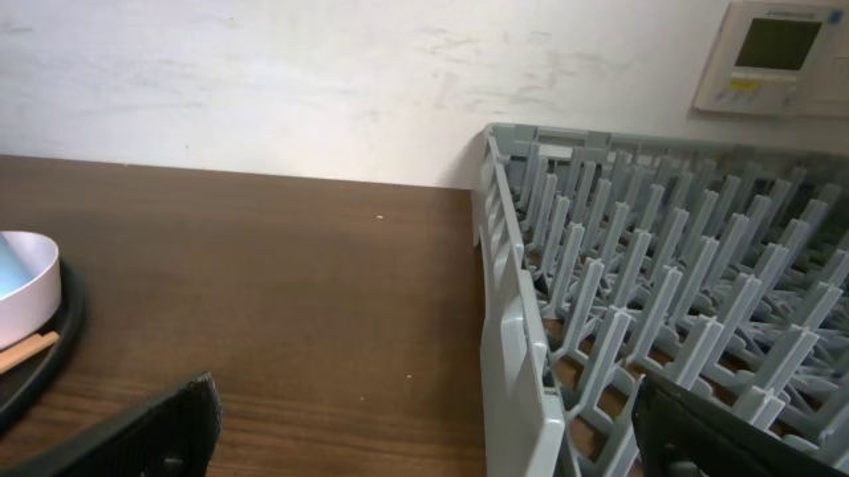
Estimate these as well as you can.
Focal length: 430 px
Operator: Poking the small white dish at [31, 302] so it moves toward the image's vertical centre line: right or left side?
Robot: left
Operator: Is the small white dish at [31, 302] lost if only the right half of the frame is kept?
Robot: yes
Operator: Hit the shallow black tray at [24, 382] sideways toward the farthest side edge of the frame. Which way is that, left or right?
Robot: right
